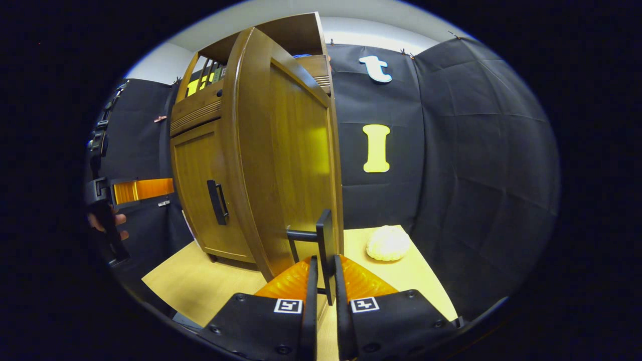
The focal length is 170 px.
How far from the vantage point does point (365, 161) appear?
2.238 ft

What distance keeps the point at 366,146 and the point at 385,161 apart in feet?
0.409

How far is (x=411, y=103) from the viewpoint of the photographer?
0.611m

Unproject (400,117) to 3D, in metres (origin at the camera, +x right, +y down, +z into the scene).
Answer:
(0.370, -0.359, 0.634)

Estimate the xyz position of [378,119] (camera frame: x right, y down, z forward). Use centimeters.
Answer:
(25.5, -33.0, 63.6)

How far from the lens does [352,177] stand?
27.37 inches

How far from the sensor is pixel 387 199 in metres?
0.740

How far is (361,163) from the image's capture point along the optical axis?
26.89 inches

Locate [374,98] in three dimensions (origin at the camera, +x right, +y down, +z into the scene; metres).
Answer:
(0.240, -0.443, 0.606)

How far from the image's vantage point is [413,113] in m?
0.626

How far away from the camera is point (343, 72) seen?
0.563 metres

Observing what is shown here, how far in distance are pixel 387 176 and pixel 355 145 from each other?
8.85 inches

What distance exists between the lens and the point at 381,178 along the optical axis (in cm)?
70.8

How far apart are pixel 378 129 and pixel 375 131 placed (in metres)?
0.019

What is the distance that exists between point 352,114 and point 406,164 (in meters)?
0.368

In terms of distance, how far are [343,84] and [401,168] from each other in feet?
1.690

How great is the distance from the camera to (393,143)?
2.187 ft

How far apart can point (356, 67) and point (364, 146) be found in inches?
17.76
